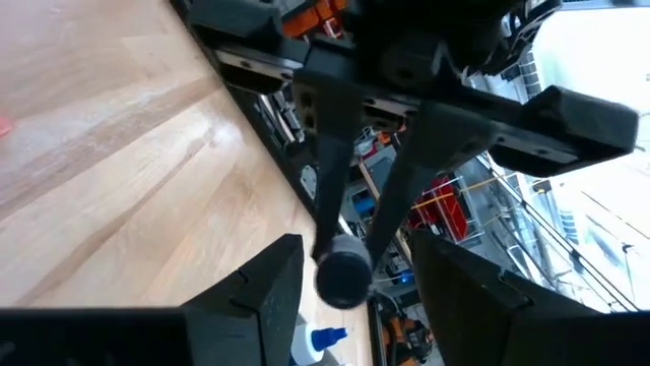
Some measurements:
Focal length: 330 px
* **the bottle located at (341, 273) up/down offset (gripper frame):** Down by 8 mm
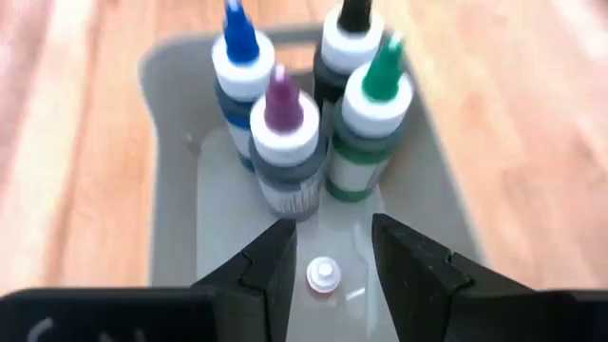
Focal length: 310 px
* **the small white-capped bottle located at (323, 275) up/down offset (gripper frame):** Down by 62 mm
